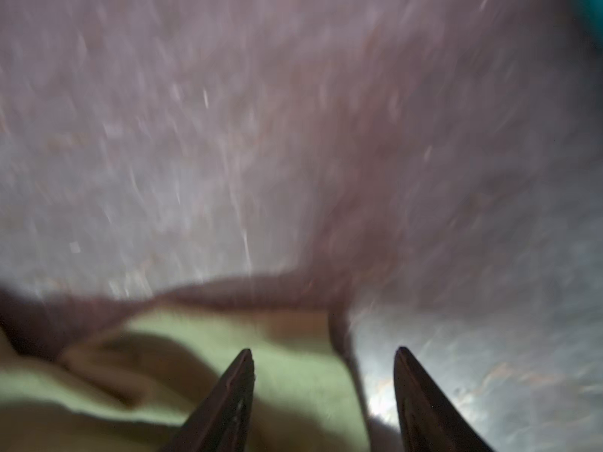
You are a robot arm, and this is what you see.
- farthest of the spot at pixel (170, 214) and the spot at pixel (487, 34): spot at pixel (170, 214)
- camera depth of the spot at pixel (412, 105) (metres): 0.108
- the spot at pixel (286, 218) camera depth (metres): 0.125
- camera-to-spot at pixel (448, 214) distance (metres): 0.107
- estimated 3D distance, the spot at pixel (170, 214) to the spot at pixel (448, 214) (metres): 0.138
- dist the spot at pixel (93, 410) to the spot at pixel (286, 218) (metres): 0.123
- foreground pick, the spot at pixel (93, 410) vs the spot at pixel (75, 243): spot at pixel (93, 410)
